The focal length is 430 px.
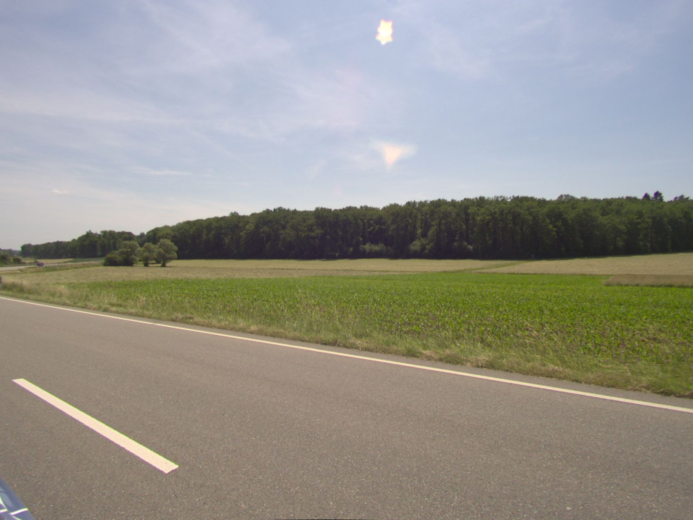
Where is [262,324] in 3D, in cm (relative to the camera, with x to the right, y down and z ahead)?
(-237, 177, 1207)

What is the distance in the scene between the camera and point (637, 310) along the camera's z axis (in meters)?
22.1

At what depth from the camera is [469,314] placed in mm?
21373

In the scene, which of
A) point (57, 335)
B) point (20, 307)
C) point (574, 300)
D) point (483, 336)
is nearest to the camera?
point (57, 335)

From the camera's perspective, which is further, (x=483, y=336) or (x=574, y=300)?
(x=574, y=300)

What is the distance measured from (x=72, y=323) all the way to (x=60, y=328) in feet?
3.53

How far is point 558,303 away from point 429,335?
12.3 m

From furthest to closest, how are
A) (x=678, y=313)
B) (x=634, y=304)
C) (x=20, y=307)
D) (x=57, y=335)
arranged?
(x=634, y=304) → (x=678, y=313) → (x=20, y=307) → (x=57, y=335)

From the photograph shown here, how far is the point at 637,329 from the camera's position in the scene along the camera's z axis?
15.9 metres

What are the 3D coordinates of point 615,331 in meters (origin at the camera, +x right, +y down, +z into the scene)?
(10.54, 2.73, 17.51)

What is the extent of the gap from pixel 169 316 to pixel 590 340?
1372 centimetres

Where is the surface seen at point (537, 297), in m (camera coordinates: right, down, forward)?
(12.95, 2.50, 30.02)

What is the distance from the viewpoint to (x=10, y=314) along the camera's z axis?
13.9m

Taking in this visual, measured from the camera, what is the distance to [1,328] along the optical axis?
34.9 feet

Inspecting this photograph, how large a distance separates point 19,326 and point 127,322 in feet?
8.90

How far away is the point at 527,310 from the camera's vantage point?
864 inches

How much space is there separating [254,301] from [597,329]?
64.0ft

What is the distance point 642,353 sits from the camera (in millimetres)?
12982

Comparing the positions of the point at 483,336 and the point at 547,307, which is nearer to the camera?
the point at 483,336

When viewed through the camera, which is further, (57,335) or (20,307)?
(20,307)

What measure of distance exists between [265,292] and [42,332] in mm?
26343

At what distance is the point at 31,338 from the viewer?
9.07 metres

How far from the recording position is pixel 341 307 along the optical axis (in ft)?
85.6
